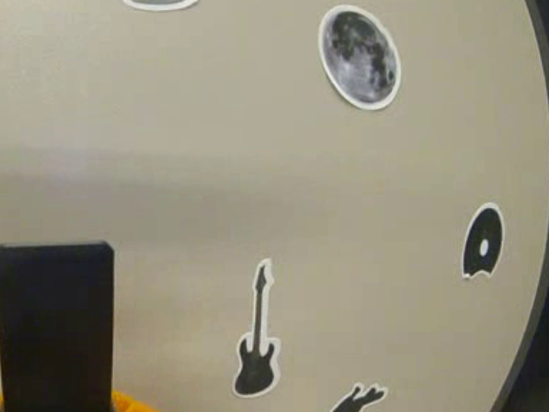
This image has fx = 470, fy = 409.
Depth of the dark upright handle seen at (56, 384) from the viewer in cm? Number only.
10.2

Depth of the shoe cabinet door seen at (156, 141) from the viewer in cm? Number only.
14.1

Depth of the spot at (419, 240) from the viewer in cm? Number only.
19.7

Depth of the spot at (211, 29) from the viewer in cm? Number only.
14.6

Depth of the spot at (86, 362) from the viewer in cm? Number only.
10.5

Depth of the spot at (146, 214) from the viewer in cm? Number only.
14.2

What depth would a depth sensor at the camera report for the spot at (305, 291) in cm? Number only.
17.2

depth from camera for the spot at (394, 254)
I need it in cm. Number only.
19.1

